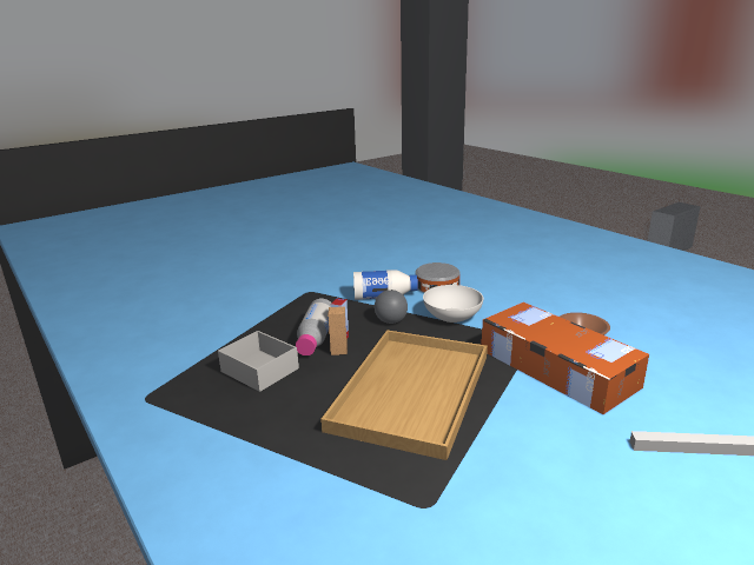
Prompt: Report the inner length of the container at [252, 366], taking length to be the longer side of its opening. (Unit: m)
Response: Approx. 0.082 m.

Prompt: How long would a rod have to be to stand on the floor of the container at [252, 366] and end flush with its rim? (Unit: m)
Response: Approx. 0.034 m.

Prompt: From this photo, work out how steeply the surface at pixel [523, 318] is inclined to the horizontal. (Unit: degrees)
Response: Approx. 0 degrees.

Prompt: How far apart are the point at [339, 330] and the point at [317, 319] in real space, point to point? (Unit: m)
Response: Approx. 0.053 m.

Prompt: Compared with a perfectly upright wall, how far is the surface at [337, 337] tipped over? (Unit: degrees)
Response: Approx. 0 degrees.

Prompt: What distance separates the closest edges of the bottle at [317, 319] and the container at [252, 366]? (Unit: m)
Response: Approx. 0.016 m.

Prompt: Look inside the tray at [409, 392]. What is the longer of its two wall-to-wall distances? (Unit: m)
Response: Approx. 0.233 m.

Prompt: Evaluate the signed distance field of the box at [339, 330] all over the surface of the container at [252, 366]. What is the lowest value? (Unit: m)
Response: Approx. 0.057 m.

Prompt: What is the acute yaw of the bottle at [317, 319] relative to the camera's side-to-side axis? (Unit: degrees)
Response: Approx. 83 degrees.

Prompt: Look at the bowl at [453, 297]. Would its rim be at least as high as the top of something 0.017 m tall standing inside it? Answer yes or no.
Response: Yes.

